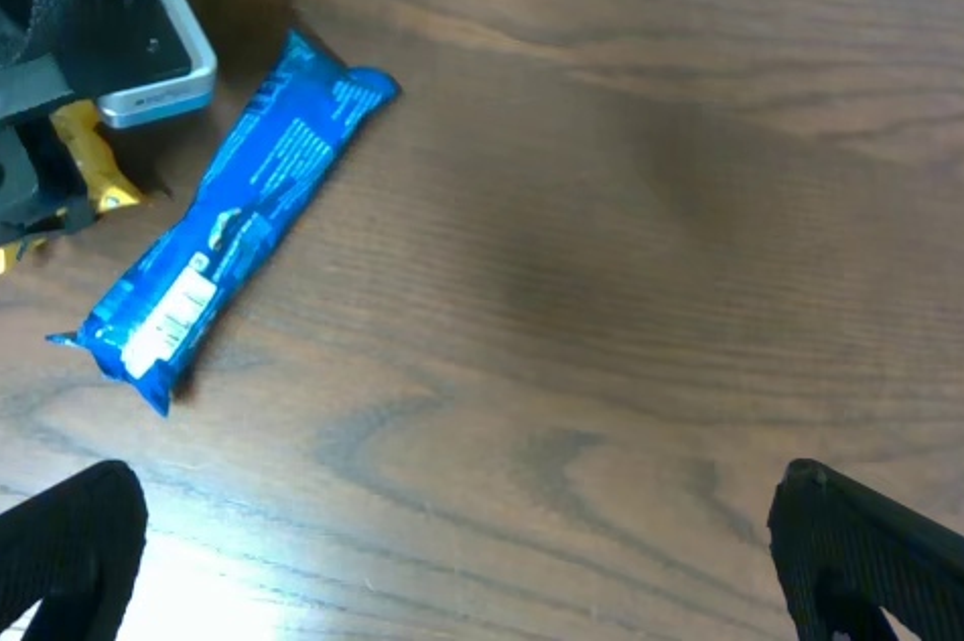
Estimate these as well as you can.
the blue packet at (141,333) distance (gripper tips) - 21.4 centimetres
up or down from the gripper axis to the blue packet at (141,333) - down
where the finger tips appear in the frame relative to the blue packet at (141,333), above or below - below
